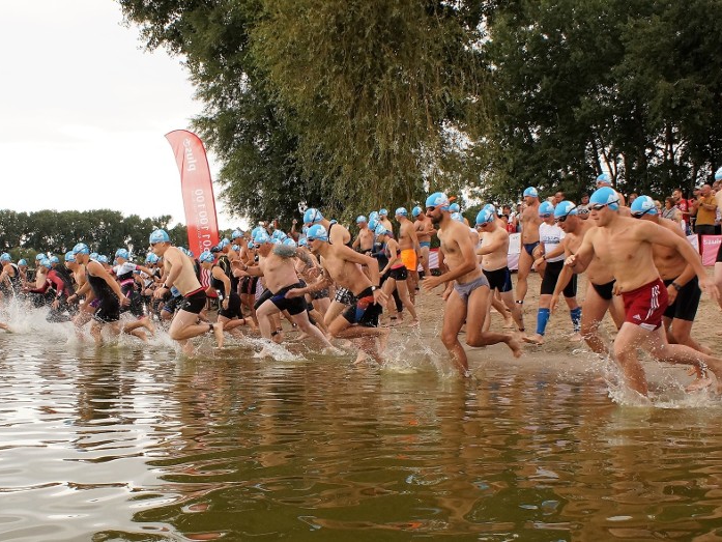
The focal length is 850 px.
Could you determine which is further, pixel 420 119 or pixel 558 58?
pixel 558 58

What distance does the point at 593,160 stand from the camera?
39.8 meters

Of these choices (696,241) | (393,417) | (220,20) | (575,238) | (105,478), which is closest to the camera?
(105,478)

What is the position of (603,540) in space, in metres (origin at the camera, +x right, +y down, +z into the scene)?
(0.91, 1.02, 3.23)

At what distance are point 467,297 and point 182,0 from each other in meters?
25.7

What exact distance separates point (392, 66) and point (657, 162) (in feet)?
67.3

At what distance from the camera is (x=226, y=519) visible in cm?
357

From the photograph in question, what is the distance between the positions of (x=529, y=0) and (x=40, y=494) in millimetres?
28057

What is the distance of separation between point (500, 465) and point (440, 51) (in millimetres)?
20545

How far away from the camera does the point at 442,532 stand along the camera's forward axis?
3.35 meters

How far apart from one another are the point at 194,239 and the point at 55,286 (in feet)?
14.0

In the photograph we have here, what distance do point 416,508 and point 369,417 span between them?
103 inches

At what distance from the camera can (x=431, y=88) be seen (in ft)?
78.2

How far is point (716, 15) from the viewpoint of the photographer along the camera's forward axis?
2839cm

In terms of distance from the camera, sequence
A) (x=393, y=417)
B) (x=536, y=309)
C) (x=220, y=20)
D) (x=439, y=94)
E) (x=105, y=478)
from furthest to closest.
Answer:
(x=220, y=20)
(x=439, y=94)
(x=536, y=309)
(x=393, y=417)
(x=105, y=478)

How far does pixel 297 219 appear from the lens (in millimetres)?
31293

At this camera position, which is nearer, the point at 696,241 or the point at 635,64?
the point at 696,241

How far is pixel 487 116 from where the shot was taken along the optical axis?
24409 millimetres

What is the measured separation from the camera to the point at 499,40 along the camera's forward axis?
37.8 metres

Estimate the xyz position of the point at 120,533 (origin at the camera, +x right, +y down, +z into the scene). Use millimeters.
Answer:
(-957, 1044, 3396)

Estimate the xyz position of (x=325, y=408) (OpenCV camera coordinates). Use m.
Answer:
(-0.28, 1.09, 6.77)

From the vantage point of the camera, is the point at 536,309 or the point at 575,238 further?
the point at 536,309

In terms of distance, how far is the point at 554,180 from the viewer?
126 ft
